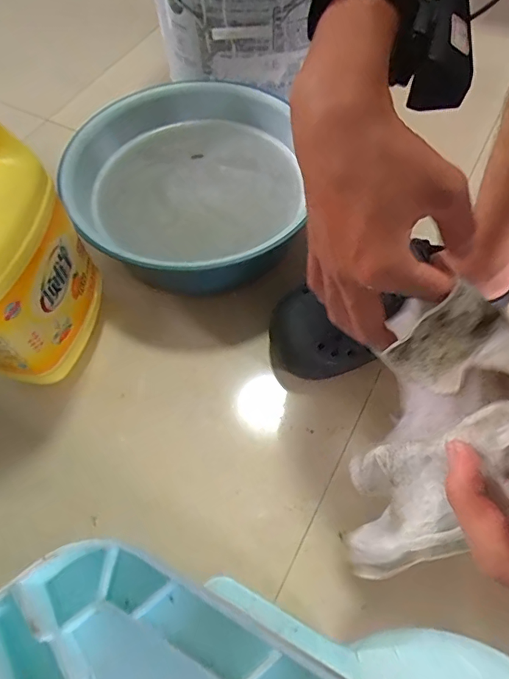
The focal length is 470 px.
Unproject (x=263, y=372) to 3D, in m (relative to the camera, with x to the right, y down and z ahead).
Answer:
(0.010, 0.035, 0.503)

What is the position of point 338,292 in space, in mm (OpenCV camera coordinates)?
(52, -29, 286)

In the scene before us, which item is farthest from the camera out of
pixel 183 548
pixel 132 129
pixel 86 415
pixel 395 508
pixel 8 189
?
pixel 132 129

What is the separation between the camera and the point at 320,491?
447 millimetres

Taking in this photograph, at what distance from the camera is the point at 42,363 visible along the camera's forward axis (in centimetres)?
45.0

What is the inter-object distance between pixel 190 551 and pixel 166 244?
1.042 ft

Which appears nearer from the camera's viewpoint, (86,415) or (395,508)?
(395,508)

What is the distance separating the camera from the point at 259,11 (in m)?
0.556

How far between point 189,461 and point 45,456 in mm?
141

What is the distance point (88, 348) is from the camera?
1.686 feet

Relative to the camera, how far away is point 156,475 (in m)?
0.461

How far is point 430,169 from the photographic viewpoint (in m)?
0.228

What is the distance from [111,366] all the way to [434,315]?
1.193 ft

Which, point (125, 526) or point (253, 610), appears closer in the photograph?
point (253, 610)

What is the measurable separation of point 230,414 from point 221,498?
83mm

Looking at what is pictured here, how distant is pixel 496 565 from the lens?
185 millimetres

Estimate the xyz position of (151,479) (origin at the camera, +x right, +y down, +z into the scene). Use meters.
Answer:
(-0.099, 0.134, 0.459)

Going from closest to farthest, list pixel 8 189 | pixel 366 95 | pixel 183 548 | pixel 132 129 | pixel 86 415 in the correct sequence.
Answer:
pixel 366 95, pixel 8 189, pixel 183 548, pixel 86 415, pixel 132 129

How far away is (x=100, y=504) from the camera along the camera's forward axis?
1.473 ft

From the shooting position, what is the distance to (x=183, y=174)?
0.575 metres

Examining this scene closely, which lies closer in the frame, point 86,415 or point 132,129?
point 86,415

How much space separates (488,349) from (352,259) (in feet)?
0.274

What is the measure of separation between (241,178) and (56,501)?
0.404 meters
